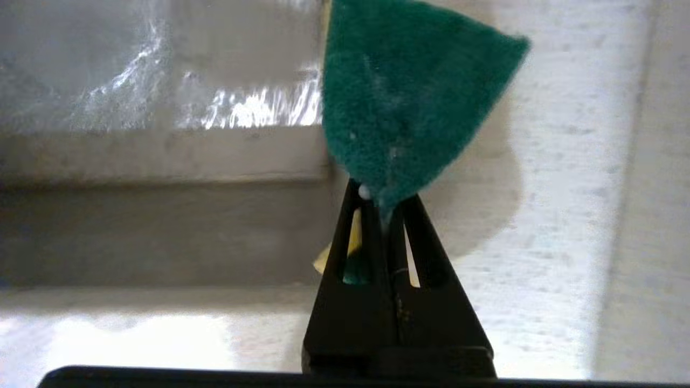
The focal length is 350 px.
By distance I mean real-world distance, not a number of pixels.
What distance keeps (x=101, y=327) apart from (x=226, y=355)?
4.8 centimetres

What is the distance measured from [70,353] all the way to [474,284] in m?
0.16

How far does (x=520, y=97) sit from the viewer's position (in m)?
0.12

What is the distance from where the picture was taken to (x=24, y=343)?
0.434 feet

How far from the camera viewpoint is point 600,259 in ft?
0.43

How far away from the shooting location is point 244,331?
5.31 inches

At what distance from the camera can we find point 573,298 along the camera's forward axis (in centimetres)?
13.4

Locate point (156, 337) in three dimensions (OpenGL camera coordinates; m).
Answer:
(-0.074, -0.055, -0.134)

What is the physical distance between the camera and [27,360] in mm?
134

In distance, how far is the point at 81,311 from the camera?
0.445 ft

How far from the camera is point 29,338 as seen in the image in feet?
0.43

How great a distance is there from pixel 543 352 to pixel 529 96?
10.2cm

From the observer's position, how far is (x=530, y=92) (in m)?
0.12

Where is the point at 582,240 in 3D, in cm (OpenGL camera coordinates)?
(8.9, -1.7, -13.0)

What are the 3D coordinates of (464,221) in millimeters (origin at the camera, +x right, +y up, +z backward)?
(43, -10, -128)

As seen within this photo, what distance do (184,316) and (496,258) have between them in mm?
121

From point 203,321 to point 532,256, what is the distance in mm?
128

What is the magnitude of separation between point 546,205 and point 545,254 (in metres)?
0.02
